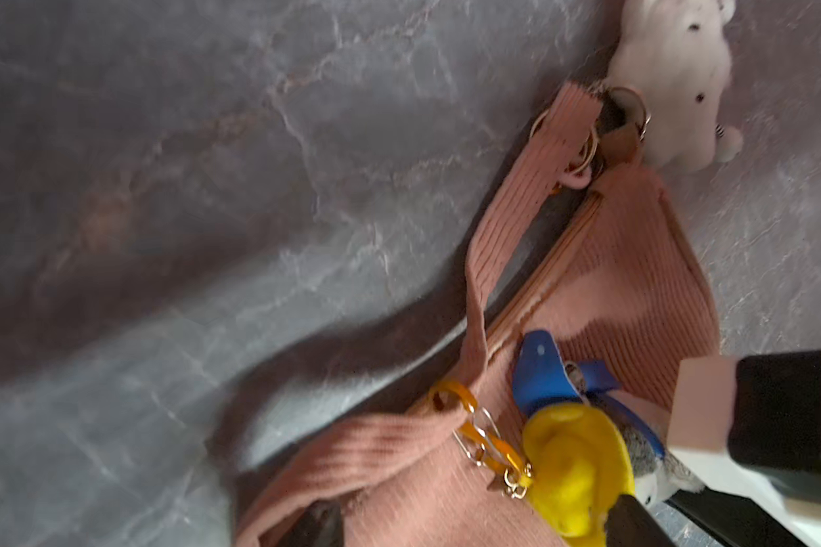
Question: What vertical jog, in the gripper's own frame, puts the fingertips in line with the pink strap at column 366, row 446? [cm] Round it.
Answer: Down: 3 cm

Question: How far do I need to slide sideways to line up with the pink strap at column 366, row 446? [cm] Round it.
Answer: Left: 4 cm

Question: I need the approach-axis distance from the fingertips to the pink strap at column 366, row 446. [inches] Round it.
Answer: Approx. 2 in

